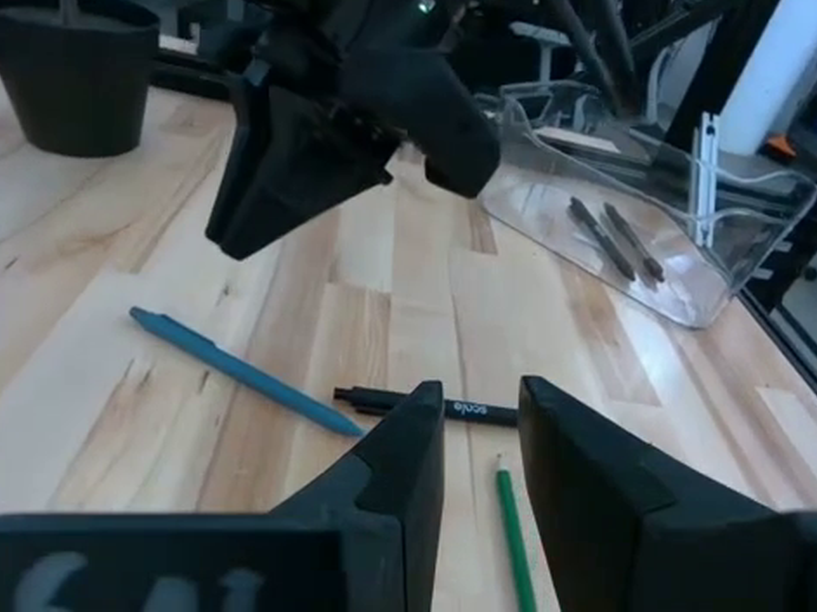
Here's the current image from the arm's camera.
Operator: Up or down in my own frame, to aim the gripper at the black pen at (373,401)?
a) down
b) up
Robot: a)
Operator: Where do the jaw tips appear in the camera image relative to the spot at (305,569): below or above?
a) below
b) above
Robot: b)
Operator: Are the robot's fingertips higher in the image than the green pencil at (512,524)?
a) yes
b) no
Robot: a)
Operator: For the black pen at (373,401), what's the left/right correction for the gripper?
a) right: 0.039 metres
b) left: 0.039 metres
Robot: b)
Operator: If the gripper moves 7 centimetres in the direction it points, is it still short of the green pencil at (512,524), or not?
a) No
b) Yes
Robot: b)
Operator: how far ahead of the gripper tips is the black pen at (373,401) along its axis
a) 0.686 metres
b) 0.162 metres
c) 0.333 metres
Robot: b)
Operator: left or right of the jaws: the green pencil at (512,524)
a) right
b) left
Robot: a)
